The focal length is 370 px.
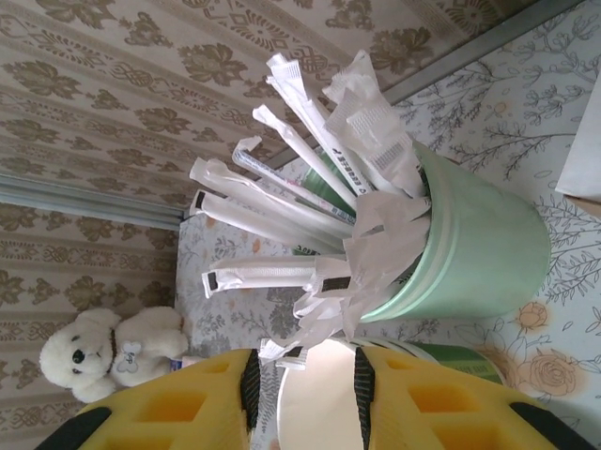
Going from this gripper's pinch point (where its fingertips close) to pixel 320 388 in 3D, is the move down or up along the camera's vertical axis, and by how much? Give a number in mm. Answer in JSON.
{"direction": "down", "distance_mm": 64}

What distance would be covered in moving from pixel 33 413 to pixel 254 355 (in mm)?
763

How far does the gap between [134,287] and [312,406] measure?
66.6cm

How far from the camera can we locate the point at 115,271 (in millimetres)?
762

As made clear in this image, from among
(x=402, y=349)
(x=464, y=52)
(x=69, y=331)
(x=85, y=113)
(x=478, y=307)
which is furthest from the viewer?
(x=69, y=331)

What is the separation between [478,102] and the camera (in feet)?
1.054

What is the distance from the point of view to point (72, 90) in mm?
427

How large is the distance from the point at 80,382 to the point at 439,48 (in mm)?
720

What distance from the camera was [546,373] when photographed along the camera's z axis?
0.251 metres

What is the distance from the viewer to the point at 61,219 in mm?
717

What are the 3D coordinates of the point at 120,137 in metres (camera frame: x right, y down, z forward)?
(-0.268, -0.128, 0.534)

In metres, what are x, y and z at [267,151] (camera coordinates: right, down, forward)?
(-0.057, -0.116, 0.580)

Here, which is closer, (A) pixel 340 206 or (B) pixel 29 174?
(A) pixel 340 206

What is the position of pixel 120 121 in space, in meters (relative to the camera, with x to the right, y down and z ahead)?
(-0.247, -0.140, 0.492)

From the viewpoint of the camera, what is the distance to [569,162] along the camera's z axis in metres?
0.208

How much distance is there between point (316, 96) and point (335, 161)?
269 millimetres

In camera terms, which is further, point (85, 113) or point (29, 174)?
point (29, 174)

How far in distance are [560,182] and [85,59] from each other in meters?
0.439

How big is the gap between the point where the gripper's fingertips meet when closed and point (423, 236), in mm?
93

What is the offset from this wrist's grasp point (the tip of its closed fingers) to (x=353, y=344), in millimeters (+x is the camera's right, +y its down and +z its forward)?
(25, 27, 99)

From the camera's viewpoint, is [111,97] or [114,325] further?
[114,325]

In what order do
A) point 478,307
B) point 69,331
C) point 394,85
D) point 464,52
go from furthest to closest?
point 69,331, point 394,85, point 464,52, point 478,307

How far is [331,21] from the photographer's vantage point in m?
0.336

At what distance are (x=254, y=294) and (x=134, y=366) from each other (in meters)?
0.280

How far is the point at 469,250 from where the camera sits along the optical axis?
184 millimetres

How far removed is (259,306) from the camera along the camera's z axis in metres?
0.523

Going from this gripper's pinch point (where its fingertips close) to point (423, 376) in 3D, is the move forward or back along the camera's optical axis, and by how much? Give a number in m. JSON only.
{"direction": "back", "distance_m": 0.021}
